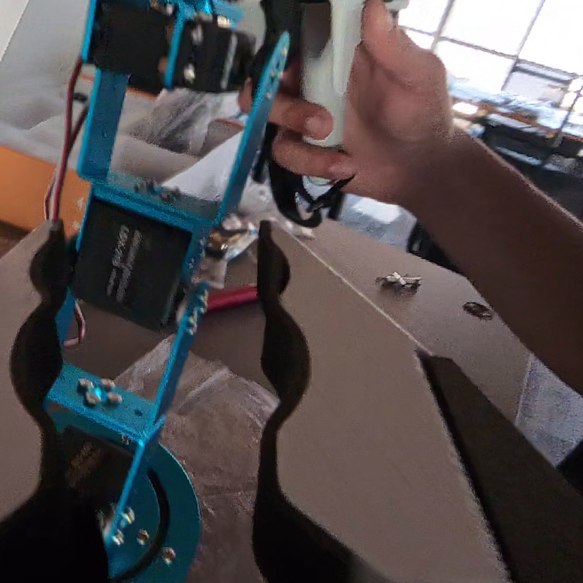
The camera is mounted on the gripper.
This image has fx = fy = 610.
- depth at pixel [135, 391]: 45.2 cm
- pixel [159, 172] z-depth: 68.5 cm
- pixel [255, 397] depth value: 49.1 cm
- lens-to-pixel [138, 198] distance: 20.5 cm
